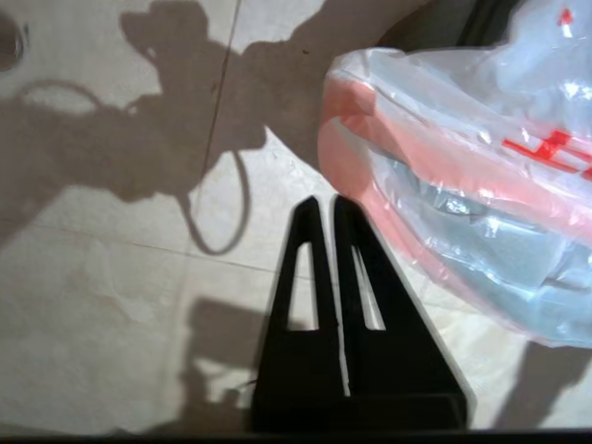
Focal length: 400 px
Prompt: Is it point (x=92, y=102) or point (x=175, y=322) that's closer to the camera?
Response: point (x=92, y=102)

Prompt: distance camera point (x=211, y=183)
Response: 17.7 inches

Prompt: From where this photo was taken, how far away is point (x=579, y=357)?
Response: 23.4 inches

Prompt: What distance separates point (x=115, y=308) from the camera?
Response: 19.1 inches

